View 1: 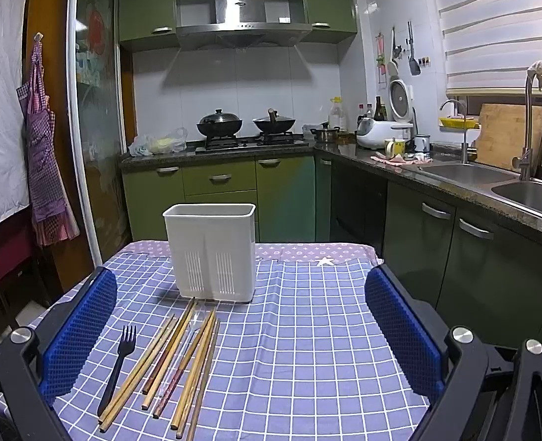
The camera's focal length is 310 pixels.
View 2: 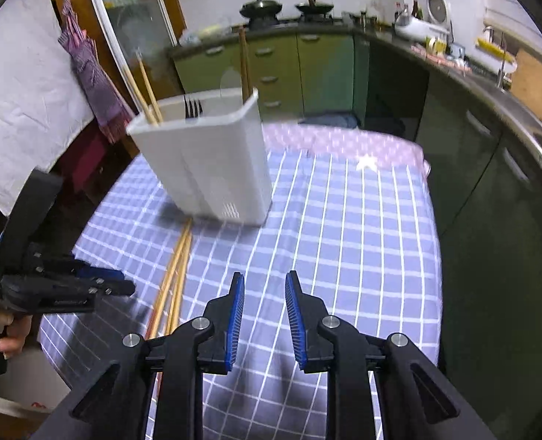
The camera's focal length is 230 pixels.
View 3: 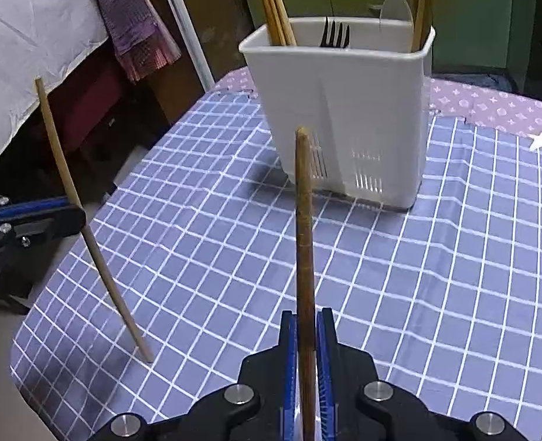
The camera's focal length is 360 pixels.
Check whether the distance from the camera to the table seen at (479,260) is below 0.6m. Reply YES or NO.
YES
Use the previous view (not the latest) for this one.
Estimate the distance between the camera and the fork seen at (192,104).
0.226m
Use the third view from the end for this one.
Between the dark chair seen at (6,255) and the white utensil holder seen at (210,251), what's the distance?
1.329m
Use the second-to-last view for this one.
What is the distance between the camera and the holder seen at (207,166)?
0.221m
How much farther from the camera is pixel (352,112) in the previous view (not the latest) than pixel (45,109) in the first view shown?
0.558m
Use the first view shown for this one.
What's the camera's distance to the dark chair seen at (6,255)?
1.075m
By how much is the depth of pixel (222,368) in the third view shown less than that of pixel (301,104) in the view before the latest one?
1.351m
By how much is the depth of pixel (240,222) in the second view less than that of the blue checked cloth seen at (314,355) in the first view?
0.082m
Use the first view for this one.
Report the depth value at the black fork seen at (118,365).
0.353m
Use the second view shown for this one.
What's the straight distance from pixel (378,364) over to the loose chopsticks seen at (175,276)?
0.262m
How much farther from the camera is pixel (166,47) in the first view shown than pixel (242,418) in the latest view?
1.930m
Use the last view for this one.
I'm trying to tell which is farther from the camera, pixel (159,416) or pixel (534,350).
pixel (159,416)
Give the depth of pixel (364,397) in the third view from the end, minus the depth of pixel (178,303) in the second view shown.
0.063m
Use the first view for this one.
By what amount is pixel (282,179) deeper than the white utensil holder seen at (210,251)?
1.527m
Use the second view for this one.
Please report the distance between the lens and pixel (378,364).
0.063m
